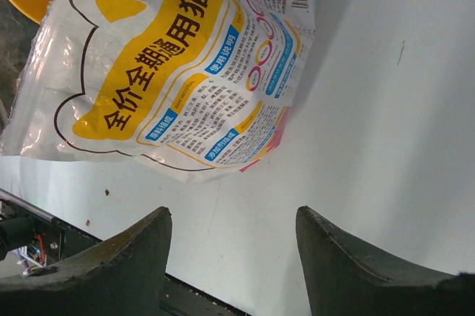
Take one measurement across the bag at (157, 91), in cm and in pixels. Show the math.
Physical size ≈ 20.7 cm
Edges: (19, 91), (295, 91)
Apparent size = 295 − 19 = 276 px
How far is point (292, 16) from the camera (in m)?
0.256
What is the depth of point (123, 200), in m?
0.540
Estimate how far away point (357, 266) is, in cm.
7.5
